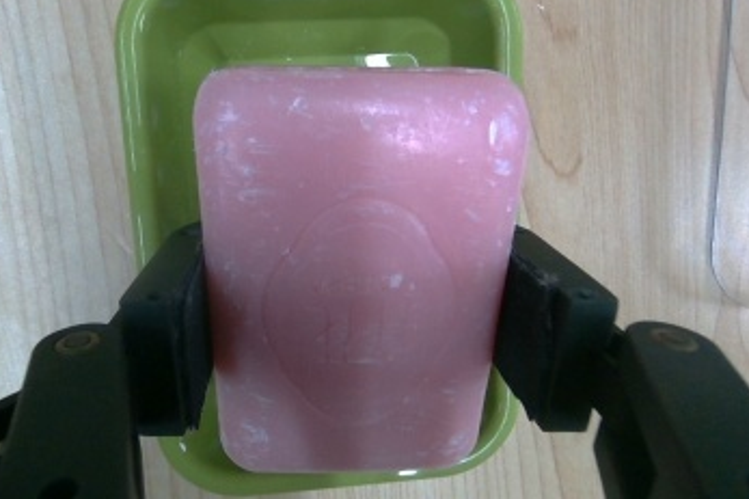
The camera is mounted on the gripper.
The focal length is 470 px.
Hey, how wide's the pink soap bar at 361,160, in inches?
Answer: about 1.7 in
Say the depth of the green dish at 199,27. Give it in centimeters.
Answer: about 11.2 cm
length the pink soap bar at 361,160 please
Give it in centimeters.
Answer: about 6.2 cm
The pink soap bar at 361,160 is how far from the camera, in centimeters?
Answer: about 6.0 cm
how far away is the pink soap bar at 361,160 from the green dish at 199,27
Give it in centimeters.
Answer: about 7.4 cm
